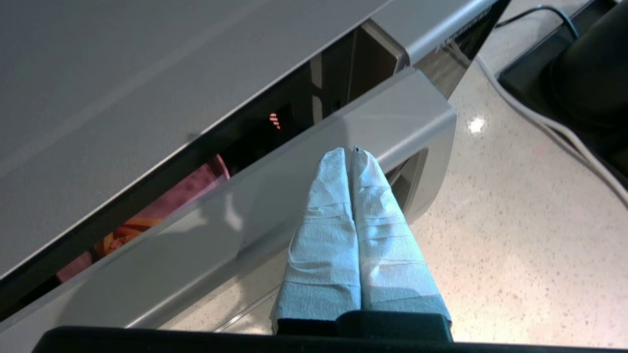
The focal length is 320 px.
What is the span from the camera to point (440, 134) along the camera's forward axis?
14.1 cm

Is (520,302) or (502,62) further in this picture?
(502,62)

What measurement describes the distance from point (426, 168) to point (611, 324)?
397 mm

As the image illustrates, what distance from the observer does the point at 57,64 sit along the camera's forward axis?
15.8 centimetres

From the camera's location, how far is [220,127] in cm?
14.4

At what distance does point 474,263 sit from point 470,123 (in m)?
0.20

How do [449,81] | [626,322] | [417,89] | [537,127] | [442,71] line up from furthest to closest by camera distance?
[537,127] → [626,322] → [449,81] → [442,71] → [417,89]

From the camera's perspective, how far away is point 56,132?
14.5cm

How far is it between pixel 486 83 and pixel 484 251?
0.26 meters

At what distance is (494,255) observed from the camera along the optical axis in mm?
394

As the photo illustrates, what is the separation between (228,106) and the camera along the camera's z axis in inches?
5.66

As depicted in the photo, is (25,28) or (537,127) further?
(537,127)

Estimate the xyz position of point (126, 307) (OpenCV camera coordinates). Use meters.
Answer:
(-0.072, 0.051, 0.121)

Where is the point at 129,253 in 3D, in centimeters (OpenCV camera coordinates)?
(-7.3, 3.1, 12.7)

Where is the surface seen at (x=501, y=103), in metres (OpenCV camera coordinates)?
(0.281, -0.108, 0.466)

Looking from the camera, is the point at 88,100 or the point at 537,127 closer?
the point at 88,100

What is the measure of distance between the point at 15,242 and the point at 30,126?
5.5cm

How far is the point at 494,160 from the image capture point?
437 millimetres

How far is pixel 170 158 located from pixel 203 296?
60mm

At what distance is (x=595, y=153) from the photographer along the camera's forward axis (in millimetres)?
416

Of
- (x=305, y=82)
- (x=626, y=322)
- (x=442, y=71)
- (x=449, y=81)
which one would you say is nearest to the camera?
(x=305, y=82)

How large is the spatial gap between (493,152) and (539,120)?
0.09 m

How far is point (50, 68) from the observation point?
0.518 ft
